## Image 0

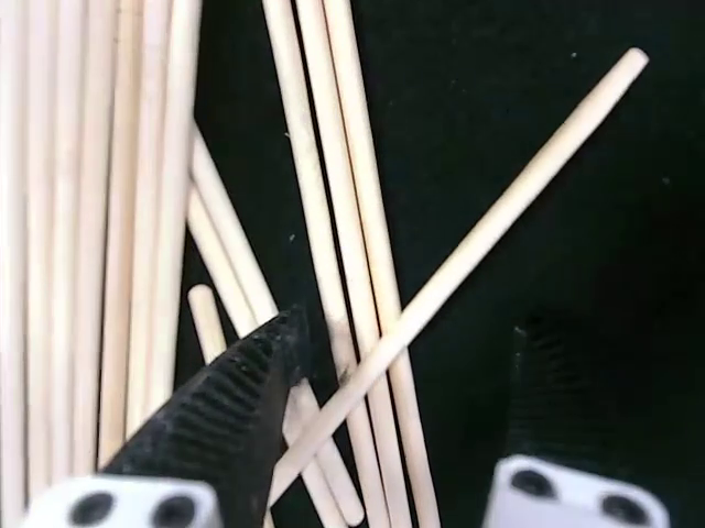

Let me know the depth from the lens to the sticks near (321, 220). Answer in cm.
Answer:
12.0 cm
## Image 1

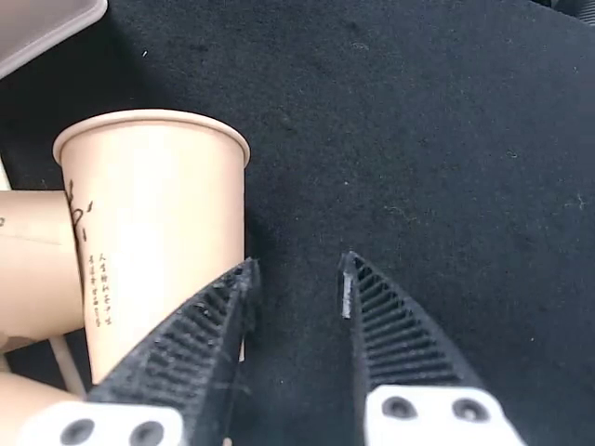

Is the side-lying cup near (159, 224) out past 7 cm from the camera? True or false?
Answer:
True
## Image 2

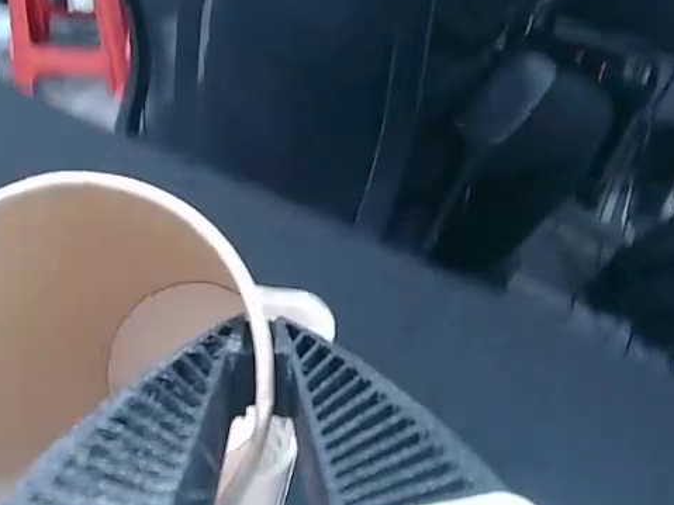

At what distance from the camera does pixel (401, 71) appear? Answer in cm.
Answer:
57.5 cm
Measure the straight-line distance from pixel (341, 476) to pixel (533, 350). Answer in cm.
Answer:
33.0 cm
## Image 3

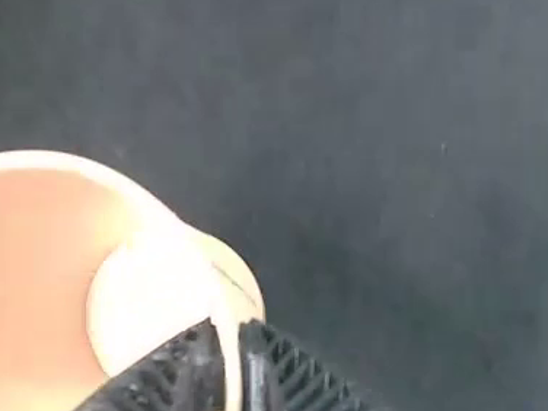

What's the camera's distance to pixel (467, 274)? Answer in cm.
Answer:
26.1 cm
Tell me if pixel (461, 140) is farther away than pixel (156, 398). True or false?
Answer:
True
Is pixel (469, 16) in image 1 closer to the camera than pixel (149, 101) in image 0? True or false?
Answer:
False
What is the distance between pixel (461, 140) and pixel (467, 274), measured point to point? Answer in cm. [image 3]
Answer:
5.4 cm
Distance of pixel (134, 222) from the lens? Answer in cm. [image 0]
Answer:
12.0 cm
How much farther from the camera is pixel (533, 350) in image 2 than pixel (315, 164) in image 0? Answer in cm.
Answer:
28.2 cm
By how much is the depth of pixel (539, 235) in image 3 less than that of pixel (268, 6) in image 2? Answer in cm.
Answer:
30.9 cm
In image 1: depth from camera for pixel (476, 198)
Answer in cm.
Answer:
23.1 cm
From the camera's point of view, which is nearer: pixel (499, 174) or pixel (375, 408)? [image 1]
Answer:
Pixel (375, 408)
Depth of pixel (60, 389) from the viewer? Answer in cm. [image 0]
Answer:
12.7 cm
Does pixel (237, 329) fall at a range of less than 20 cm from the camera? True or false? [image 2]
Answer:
True
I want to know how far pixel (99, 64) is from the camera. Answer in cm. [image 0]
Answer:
11.3 cm
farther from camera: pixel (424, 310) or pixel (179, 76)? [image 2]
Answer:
Pixel (179, 76)
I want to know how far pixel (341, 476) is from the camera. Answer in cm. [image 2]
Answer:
9.3 cm
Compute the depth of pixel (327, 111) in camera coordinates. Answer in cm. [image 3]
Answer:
25.2 cm
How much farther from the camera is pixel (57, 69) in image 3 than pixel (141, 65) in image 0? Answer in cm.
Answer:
11.6 cm
